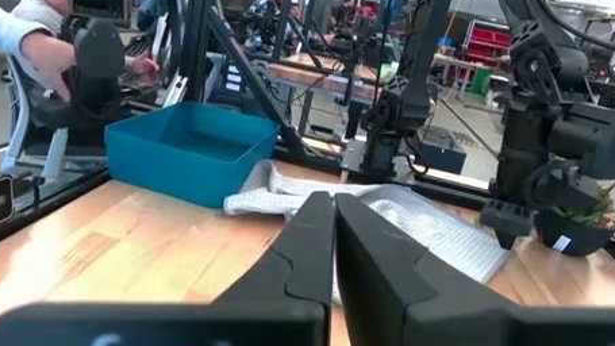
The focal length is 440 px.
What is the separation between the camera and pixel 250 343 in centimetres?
3.7

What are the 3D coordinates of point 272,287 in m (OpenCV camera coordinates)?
(-0.005, 0.016, 0.065)

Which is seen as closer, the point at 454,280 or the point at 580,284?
the point at 454,280

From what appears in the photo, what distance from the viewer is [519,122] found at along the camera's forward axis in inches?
21.58

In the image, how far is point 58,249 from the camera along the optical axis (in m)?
0.410

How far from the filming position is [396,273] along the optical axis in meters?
0.069

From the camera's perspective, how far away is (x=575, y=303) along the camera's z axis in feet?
1.738

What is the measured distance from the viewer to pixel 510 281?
0.546 m

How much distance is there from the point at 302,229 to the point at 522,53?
1.786 ft

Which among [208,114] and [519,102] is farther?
[208,114]

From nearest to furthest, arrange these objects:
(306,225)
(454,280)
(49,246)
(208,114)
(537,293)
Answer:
(454,280), (306,225), (49,246), (537,293), (208,114)

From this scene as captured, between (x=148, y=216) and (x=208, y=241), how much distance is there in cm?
8.1

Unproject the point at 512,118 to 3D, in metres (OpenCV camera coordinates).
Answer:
(0.254, -0.068, 0.555)

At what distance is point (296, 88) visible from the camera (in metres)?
1.956

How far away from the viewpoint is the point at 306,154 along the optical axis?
2.562 feet

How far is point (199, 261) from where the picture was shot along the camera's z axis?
44.5cm

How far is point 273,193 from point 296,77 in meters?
1.407

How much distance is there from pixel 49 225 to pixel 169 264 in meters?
0.138

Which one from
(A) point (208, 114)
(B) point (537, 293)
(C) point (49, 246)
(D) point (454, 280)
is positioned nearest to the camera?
(D) point (454, 280)

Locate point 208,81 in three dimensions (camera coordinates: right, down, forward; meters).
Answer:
(-0.191, -0.176, 0.836)

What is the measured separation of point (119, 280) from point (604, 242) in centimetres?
64.3

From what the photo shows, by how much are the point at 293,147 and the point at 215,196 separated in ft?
0.877

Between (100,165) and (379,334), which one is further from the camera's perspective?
(100,165)
